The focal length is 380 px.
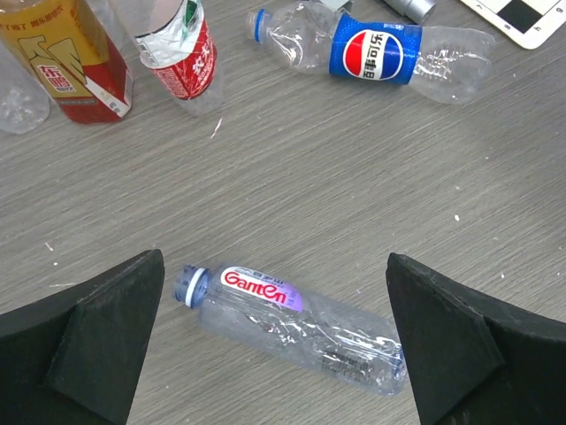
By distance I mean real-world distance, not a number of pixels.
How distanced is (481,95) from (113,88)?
354mm

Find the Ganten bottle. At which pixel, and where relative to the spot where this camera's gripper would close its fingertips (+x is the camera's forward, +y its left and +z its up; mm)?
[295,323], offset (119, -13, -59)

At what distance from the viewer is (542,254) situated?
13.29 inches

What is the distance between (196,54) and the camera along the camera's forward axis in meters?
0.300

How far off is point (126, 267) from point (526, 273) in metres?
0.339

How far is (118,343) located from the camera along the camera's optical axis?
0.353 ft

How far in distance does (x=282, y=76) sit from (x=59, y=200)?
246 millimetres

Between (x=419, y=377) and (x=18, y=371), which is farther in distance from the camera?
(x=419, y=377)

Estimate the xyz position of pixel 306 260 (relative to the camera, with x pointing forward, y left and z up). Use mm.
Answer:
(335, -20, -42)

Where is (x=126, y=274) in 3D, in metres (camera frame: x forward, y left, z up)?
(0.115, 0.048, -0.019)

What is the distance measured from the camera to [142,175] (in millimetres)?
358

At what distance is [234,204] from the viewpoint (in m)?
0.350

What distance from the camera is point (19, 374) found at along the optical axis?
0.067 metres

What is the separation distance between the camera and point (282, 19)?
36.3cm

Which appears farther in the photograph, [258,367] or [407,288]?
[258,367]

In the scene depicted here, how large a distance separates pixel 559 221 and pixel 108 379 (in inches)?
15.28

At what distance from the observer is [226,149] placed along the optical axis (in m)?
0.366

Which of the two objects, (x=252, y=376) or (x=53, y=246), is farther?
(x=53, y=246)
